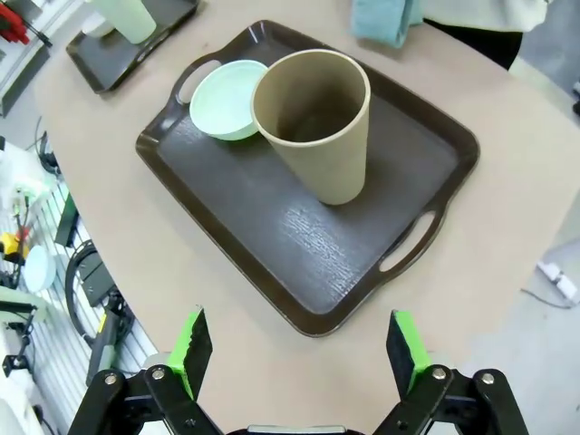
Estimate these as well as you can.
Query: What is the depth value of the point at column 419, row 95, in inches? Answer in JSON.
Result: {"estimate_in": 14.7}
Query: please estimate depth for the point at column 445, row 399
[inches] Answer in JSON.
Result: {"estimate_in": 3.3}
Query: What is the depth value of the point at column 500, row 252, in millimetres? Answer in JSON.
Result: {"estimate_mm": 305}
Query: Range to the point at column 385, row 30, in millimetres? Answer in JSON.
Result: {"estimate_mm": 360}
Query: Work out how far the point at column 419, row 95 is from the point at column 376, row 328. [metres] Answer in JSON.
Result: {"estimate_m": 0.284}
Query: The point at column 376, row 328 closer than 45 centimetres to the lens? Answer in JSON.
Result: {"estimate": true}
